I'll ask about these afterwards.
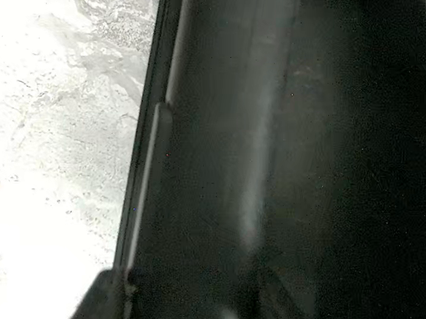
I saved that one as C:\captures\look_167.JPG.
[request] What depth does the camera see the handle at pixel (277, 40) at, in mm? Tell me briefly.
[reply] Roughly 81 millimetres.
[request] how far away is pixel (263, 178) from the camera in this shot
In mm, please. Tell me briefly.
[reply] Pixel (263, 178) sits about 85 millimetres away.
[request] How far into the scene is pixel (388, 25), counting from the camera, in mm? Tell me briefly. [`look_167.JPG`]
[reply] Pixel (388, 25) sits about 89 millimetres away.
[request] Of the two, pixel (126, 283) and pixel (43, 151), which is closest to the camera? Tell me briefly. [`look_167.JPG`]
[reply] Pixel (126, 283) is closest.
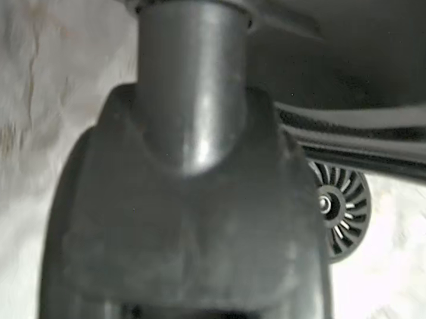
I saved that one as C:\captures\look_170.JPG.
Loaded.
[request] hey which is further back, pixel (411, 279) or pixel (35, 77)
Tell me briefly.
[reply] Pixel (35, 77) lies farther out.
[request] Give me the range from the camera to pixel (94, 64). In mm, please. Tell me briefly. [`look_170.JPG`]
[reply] About 284 millimetres.
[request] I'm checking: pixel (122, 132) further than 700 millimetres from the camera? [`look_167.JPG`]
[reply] nope
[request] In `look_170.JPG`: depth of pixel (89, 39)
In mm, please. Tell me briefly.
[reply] The depth is 285 millimetres.
